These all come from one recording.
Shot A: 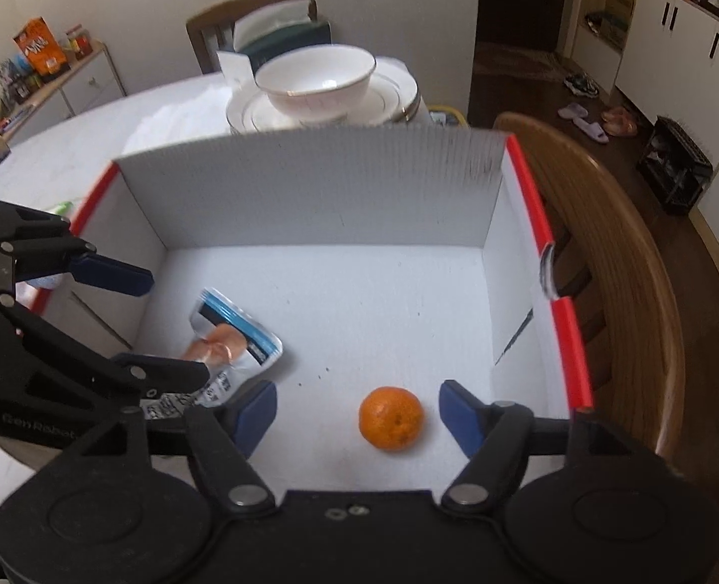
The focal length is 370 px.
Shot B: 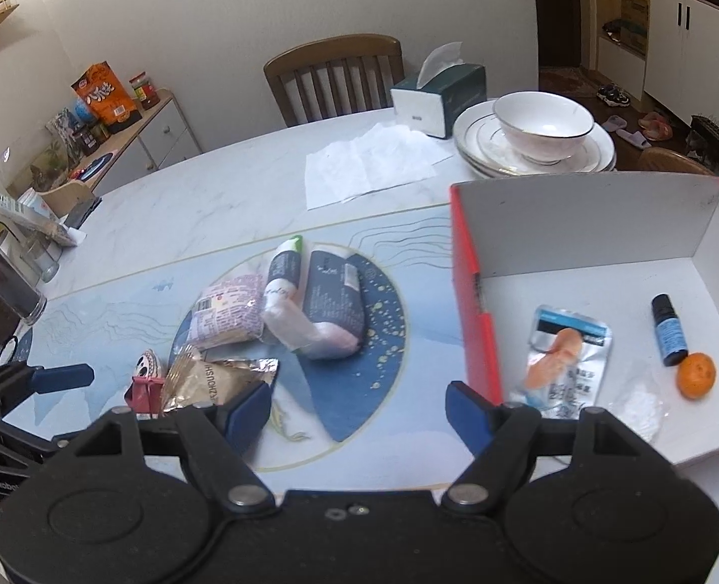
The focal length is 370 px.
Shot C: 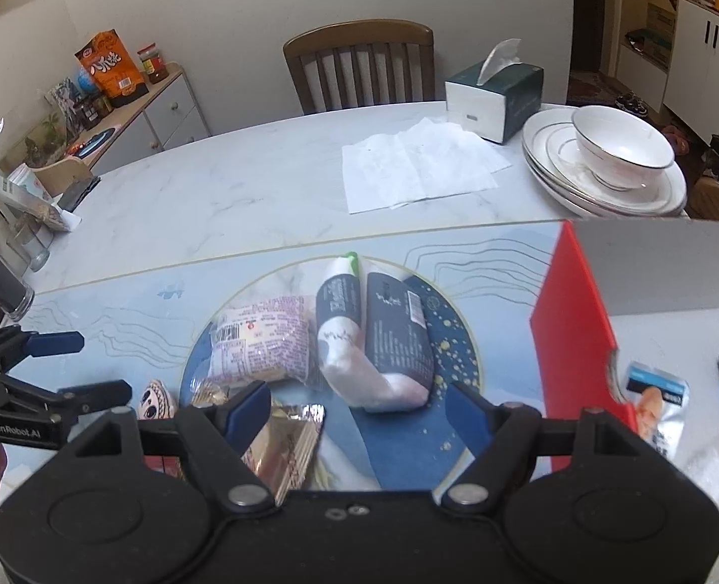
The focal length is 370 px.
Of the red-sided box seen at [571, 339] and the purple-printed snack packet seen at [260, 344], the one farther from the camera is the purple-printed snack packet.
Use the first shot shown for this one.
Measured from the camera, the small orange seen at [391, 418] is 0.192 m away.
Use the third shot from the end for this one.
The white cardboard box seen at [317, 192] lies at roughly 0.252 m from the camera.
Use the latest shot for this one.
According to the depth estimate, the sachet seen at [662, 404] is 0.198 m from the camera.
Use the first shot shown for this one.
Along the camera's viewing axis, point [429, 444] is 0.210 m out.
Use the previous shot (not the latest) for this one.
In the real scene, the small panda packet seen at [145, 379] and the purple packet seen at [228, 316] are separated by 0.095 m, point to point.
